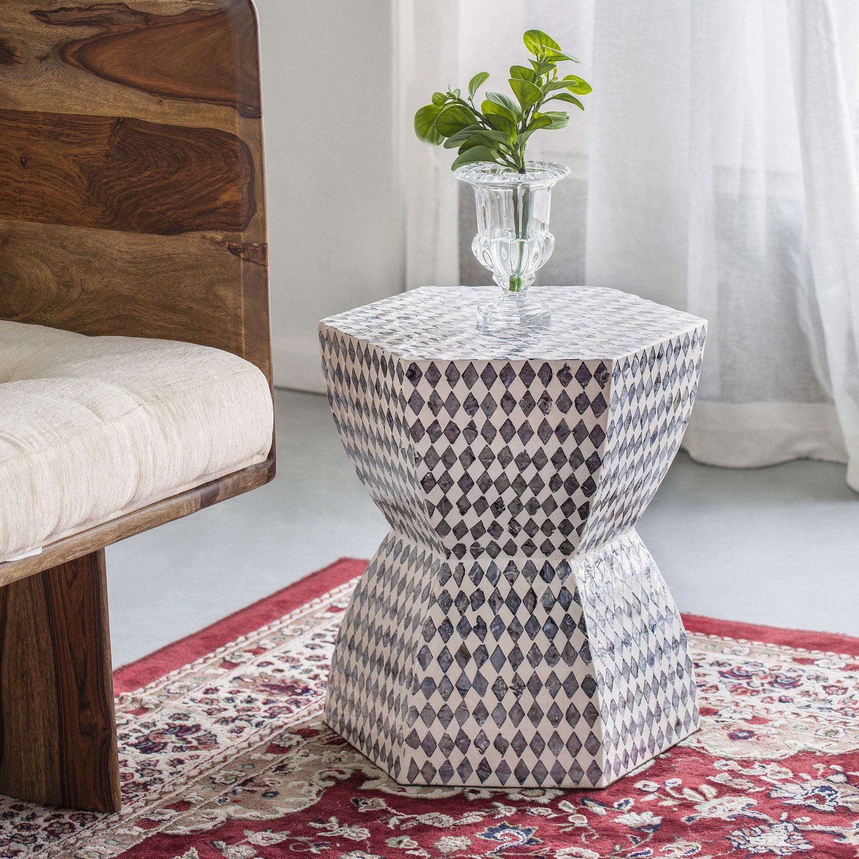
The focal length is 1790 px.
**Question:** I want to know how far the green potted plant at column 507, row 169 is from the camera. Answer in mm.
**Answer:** Depth: 1910 millimeters.

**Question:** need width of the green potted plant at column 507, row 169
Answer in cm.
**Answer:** Close to 16.7 centimeters.

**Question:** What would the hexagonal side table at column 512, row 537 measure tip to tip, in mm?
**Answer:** I make the hexagonal side table at column 512, row 537 about 524 millimeters.

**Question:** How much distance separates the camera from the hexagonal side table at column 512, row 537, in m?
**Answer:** About 1.879 meters.

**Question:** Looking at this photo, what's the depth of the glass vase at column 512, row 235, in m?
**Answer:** Close to 1.918 meters.

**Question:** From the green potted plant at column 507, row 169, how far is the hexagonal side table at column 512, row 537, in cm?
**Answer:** Estimated: 39.2 centimeters.

